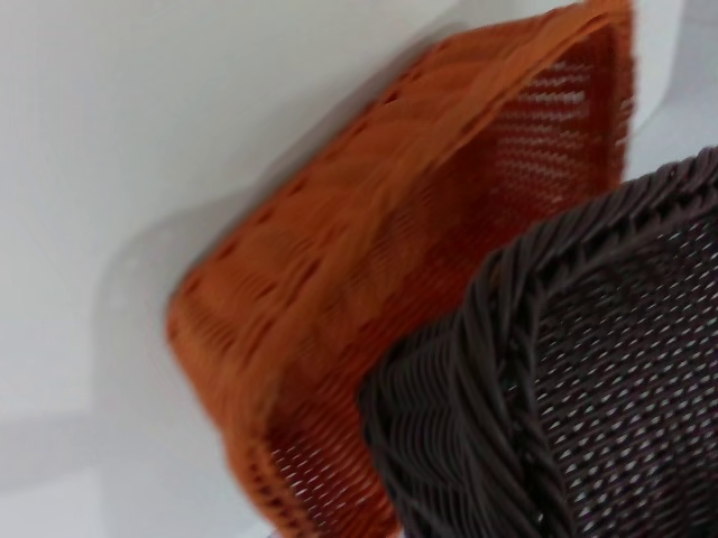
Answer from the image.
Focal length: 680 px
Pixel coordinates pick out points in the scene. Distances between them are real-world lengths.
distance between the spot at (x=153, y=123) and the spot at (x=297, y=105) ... 8 cm.
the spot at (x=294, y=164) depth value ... 33 cm.
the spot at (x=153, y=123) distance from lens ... 26 cm.
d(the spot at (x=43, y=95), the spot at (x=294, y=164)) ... 12 cm.
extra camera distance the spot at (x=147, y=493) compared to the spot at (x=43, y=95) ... 12 cm.
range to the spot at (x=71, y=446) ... 29 cm.
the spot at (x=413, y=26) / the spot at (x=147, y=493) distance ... 27 cm.
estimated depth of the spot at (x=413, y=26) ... 36 cm.
